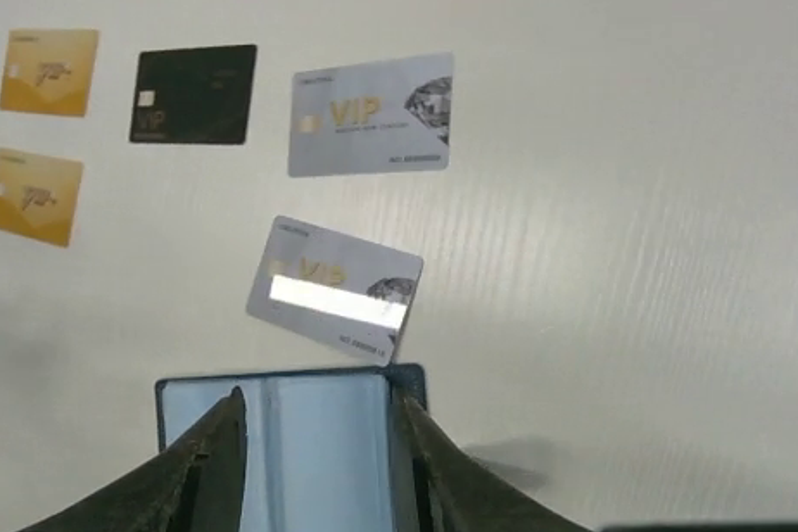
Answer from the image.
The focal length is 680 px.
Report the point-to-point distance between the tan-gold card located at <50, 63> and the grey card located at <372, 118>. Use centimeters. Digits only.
24.1

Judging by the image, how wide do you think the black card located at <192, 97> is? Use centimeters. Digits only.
5.4

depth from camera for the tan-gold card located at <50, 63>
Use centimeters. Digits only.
43.7

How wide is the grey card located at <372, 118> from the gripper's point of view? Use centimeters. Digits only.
5.3

